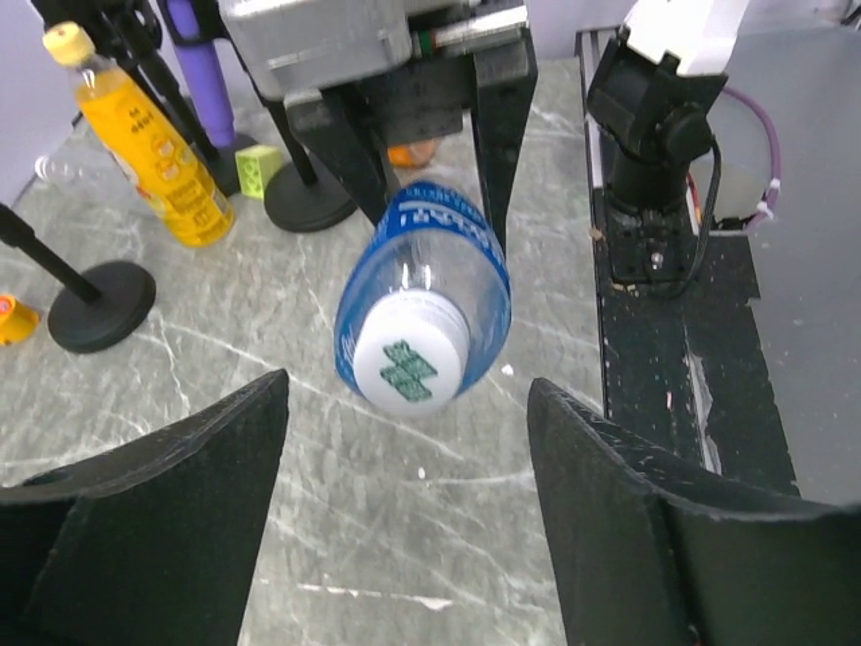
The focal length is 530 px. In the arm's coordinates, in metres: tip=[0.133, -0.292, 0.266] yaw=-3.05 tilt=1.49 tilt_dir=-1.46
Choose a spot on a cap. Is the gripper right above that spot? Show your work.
Cap: at (410, 355)
Spot straight below the gripper: (407, 388)
Error right in the image ~ 0.004 m
Error up in the image ~ 0.001 m
Image right, in the arm's axes = (cos(yaw), sin(yaw)) = (cos(-3.05), sin(-3.05)) = (-0.996, -0.091)
Image up, in the arm's axes = (-sin(yaw), cos(yaw)) = (0.091, -0.996)
Move = error right * image right + error up * image up = 0.004 * (-0.996, -0.091) + 0.001 * (0.091, -0.996) = (-0.004, -0.001) m
Target = tip + move = (0.133, -0.292) + (-0.004, -0.001) = (0.129, -0.293) m
Distance to move = sqrt((-0.004)**2 + (-0.001)**2) = 0.004 m
Lined up (within 0.02 m)? 0.004 < 0.02, so yes
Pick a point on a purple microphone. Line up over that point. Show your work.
Purple microphone: at (195, 50)
Spot straight below the gripper: (407, 388)
Error right in the image ~ -0.202 m
Error up in the image ~ 0.350 m
Image right, in the arm's axes = (cos(yaw), sin(yaw)) = (cos(-3.05), sin(-3.05)) = (-0.996, -0.091)
Image up, in the arm's axes = (-sin(yaw), cos(yaw)) = (0.091, -0.996)
Move = error right * image right + error up * image up = -0.202 * (-0.996, -0.091) + 0.350 * (0.091, -0.996) = (0.233, -0.330) m
Target = tip + move = (0.133, -0.292) + (0.233, -0.330) = (0.366, -0.622) m
Distance to move = sqrt(0.233**2 + (-0.330)**2) = 0.404 m
Lined up already (within 0.02 m)? 0.404 >= 0.02, so no
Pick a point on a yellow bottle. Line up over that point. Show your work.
Yellow bottle: at (129, 124)
Spot straight below the gripper: (407, 388)
Error right in the image ~ -0.279 m
Error up in the image ~ 0.323 m
Image right, in the arm's axes = (cos(yaw), sin(yaw)) = (cos(-3.05), sin(-3.05)) = (-0.996, -0.091)
Image up, in the arm's axes = (-sin(yaw), cos(yaw)) = (0.091, -0.996)
Move = error right * image right + error up * image up = -0.279 * (-0.996, -0.091) + 0.323 * (0.091, -0.996) = (0.307, -0.296) m
Target = tip + move = (0.133, -0.292) + (0.307, -0.296) = (0.440, -0.588) m
Distance to move = sqrt(0.307**2 + (-0.296)**2) = 0.426 m
Lined up already (within 0.02 m)? 0.426 >= 0.02, so no
